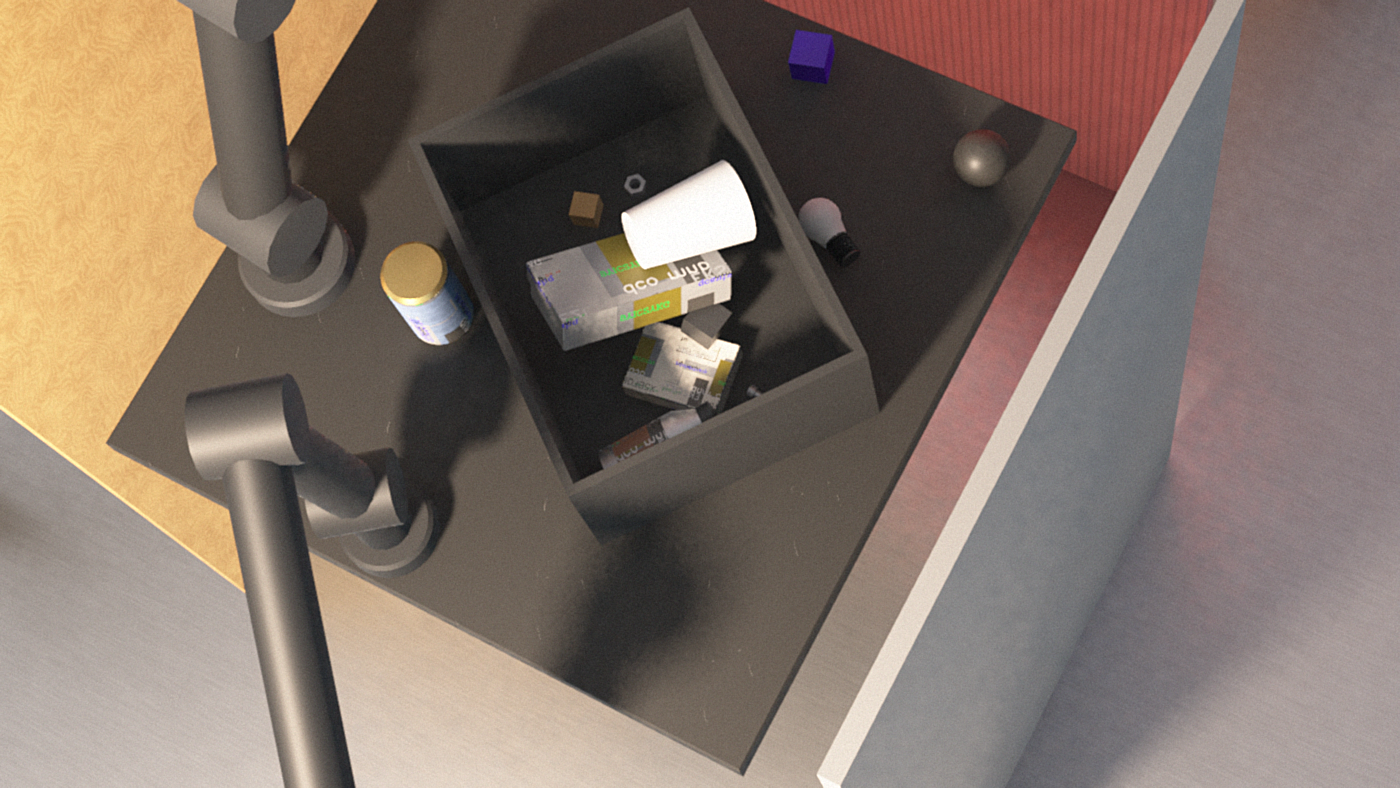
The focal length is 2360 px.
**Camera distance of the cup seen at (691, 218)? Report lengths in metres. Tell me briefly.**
Looks like 2.23 m.

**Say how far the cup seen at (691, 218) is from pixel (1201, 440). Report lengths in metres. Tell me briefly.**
Just about 1.22 m.

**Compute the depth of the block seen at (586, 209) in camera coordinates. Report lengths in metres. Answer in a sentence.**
It's roughly 2.38 m from the lens.

